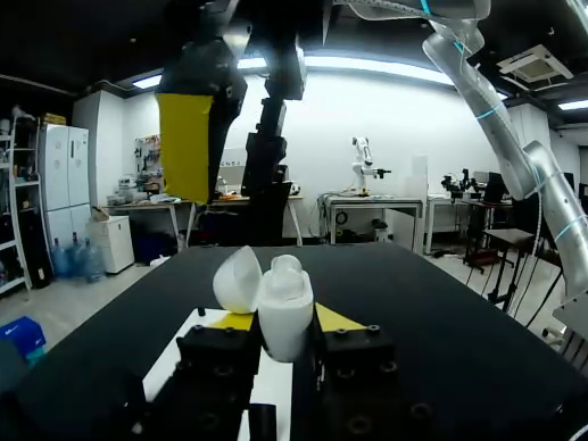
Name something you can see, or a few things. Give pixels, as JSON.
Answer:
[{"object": "case", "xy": [286, 296]}]

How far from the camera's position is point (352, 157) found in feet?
9.83

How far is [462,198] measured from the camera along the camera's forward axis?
8.064 ft

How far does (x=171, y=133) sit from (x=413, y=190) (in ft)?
10.17

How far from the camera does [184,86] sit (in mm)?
59

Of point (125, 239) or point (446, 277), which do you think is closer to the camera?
point (446, 277)

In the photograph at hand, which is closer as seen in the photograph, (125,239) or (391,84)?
(125,239)

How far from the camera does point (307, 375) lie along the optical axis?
0.22 metres

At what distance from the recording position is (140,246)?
96.45 inches

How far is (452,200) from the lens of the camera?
2.45 meters

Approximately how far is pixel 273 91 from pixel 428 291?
0.43 m

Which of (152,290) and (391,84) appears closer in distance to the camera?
(152,290)

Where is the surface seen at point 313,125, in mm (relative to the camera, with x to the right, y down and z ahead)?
(255, -1236, 2953)

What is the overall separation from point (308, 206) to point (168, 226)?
6.275 feet

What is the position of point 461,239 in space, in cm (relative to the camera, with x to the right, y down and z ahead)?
(262.2, 30.7, 309.8)

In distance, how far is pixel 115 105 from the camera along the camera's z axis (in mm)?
2690

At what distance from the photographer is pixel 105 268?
203.0 cm

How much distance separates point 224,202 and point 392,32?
121.66 inches
